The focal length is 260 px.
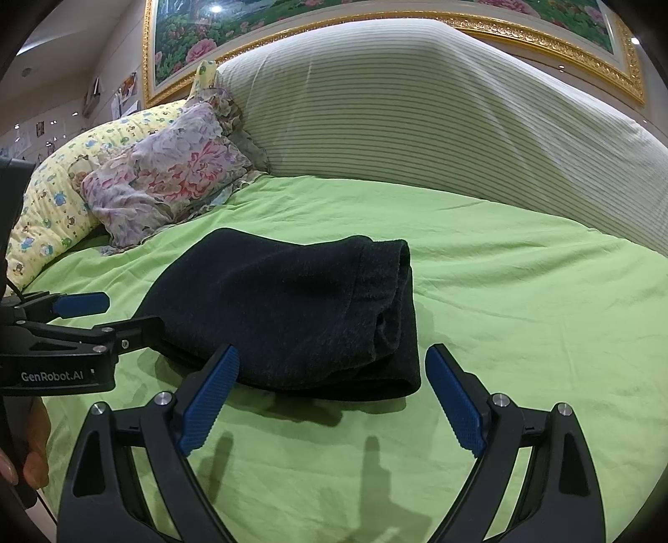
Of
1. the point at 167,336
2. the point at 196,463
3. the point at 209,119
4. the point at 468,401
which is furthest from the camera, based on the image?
the point at 209,119

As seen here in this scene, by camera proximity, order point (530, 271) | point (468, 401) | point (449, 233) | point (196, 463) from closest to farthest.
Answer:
point (468, 401) < point (196, 463) < point (530, 271) < point (449, 233)

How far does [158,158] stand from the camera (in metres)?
0.40

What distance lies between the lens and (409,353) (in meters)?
0.15

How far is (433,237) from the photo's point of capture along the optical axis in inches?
12.68

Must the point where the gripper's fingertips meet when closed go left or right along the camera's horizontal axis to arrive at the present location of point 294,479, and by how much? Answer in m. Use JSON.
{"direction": "left", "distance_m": 0.024}

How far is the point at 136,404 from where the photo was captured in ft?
0.50

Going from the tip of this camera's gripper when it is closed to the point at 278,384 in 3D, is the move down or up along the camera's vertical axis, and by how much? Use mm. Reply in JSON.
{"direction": "down", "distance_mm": 32}

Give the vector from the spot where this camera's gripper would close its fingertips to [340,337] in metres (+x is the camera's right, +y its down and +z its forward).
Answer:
(0.005, 0.000, 0.017)

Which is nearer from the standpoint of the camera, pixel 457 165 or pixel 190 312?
pixel 190 312

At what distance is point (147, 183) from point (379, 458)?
1.827ft

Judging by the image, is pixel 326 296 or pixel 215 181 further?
pixel 215 181

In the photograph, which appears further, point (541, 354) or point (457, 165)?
point (457, 165)

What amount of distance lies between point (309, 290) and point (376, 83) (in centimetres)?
39.3

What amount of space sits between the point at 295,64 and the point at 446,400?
22.41 inches

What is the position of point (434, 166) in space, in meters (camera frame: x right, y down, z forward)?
(0.183, -0.189, 0.392)

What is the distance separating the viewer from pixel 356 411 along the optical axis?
161 mm

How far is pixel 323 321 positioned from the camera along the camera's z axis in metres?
0.17

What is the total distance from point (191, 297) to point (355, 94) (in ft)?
1.39

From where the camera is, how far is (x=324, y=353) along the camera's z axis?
0.468 ft

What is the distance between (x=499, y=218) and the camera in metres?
0.33

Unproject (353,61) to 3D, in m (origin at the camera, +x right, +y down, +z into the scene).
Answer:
(0.043, -0.382, 0.337)

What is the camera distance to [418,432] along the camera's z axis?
5.63 inches

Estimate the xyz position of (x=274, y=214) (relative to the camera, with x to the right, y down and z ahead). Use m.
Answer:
(-0.093, -0.103, 0.416)

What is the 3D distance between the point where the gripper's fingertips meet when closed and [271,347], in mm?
53

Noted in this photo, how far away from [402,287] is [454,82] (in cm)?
37.4

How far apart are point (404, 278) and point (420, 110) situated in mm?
336
